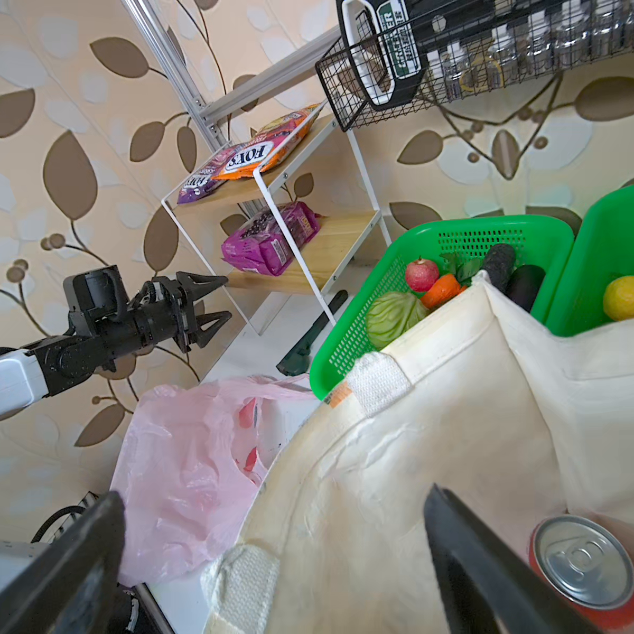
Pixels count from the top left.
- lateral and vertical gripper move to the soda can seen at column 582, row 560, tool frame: Right by 8 in, down by 7 in
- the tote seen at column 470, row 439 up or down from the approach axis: Down
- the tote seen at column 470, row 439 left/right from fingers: Right by 6 in
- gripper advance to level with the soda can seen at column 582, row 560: 3 in
